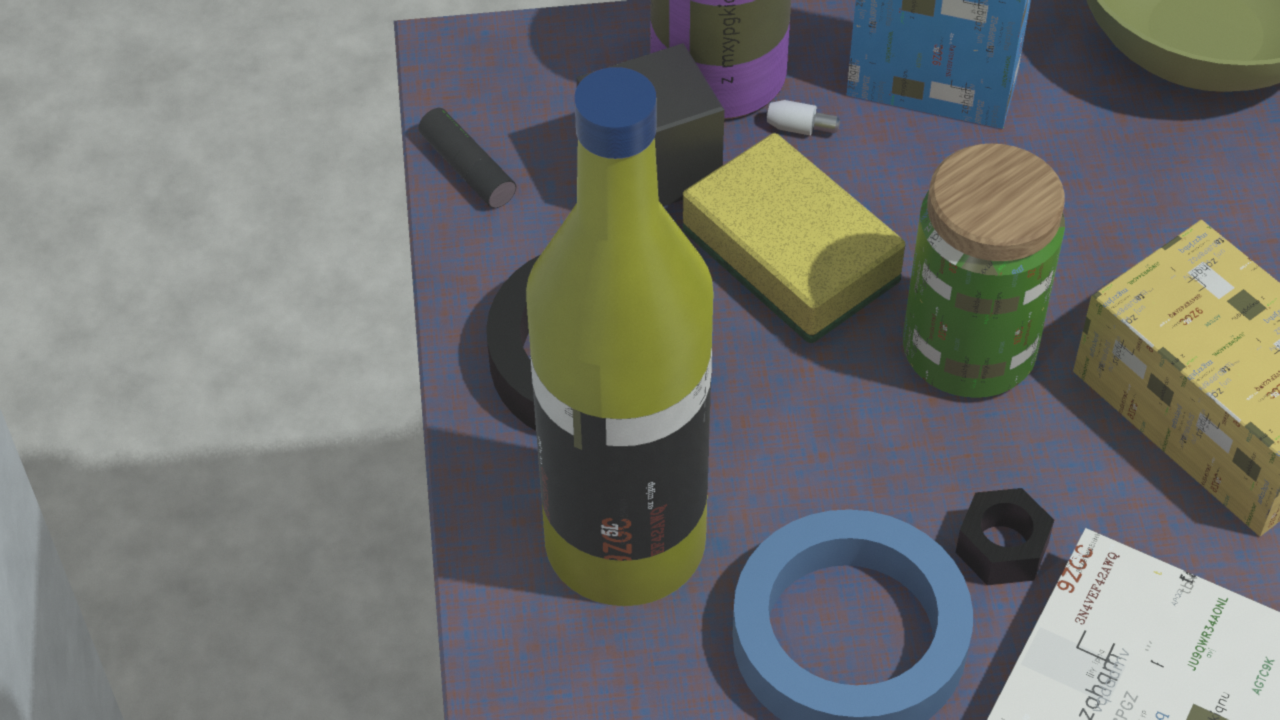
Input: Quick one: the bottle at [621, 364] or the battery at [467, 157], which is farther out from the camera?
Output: the battery
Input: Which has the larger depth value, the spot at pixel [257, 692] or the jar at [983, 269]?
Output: the spot at pixel [257, 692]
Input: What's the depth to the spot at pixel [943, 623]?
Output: 1031 mm
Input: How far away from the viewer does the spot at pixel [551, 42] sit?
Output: 1279 mm
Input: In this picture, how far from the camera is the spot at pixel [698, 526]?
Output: 1048 mm
